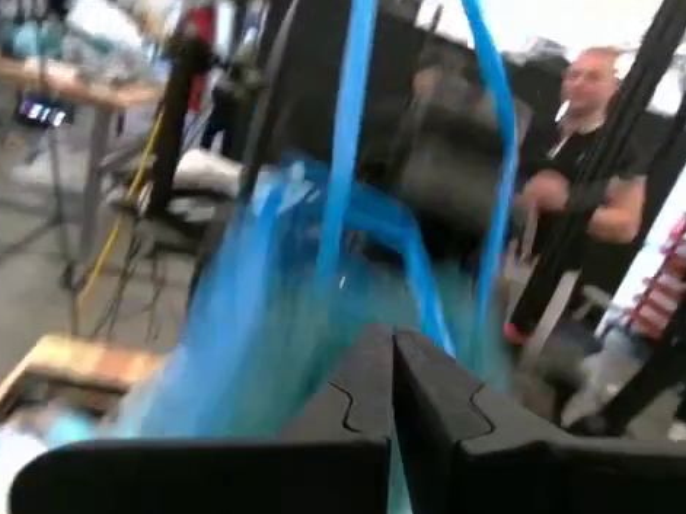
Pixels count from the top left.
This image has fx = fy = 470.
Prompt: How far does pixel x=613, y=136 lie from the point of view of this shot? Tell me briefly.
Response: Roughly 639 mm from the viewpoint.

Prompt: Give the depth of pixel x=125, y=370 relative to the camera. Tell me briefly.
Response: It's about 860 mm away.

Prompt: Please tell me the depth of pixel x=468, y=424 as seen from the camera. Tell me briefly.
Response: About 62 mm from the camera.

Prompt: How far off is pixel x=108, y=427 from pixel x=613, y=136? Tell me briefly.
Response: About 827 mm apart.

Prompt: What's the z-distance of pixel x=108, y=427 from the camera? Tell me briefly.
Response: 687 mm from the camera.

